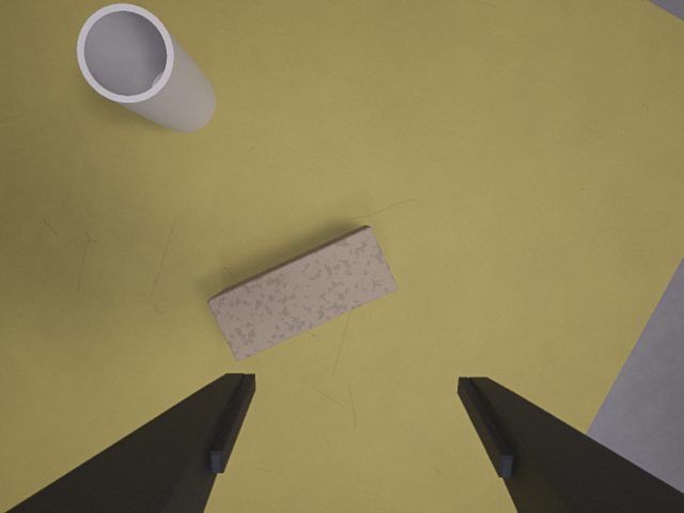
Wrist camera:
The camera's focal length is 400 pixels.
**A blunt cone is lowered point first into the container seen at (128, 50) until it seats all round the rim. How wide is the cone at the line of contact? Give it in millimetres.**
38

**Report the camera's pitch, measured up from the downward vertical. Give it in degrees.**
6

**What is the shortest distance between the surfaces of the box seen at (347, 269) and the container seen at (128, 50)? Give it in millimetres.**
100

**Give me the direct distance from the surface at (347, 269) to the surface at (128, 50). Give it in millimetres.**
167

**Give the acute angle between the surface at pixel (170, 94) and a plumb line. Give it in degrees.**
0

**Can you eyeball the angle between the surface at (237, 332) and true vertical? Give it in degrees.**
90

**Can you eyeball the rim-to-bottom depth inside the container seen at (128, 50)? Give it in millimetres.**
69

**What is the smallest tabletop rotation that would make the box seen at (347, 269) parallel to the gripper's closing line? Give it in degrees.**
25

